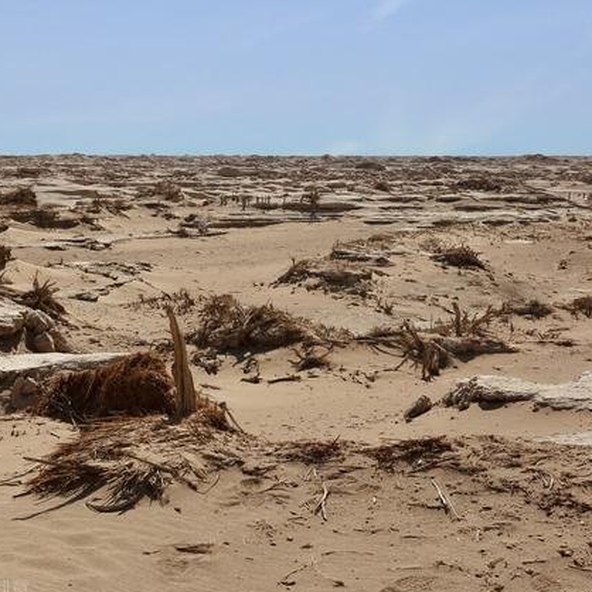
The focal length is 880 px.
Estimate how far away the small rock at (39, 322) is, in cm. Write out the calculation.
Opposite edges: (23, 323), (55, 323)
True size ≈ 29.5 cm
Size in the image = 55 − 23 = 32 px
Distance from the camera = focal length × true size / size in the image = 880 × 29.5 / 32 = 811.2 cm
